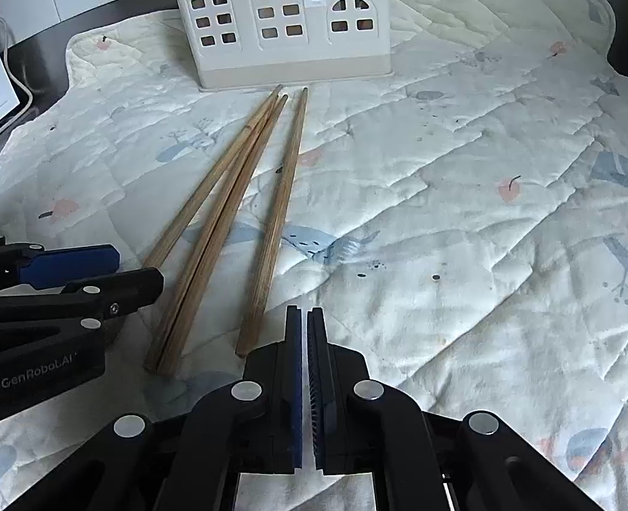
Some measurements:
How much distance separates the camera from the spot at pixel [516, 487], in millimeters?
54 mm
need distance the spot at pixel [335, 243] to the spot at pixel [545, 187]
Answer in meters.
0.130 m
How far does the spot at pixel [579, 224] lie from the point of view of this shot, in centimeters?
16.3 cm
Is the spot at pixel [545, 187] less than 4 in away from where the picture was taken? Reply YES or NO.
NO
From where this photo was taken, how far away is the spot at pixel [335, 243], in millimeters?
178 mm
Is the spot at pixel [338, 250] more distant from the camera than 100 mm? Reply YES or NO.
YES
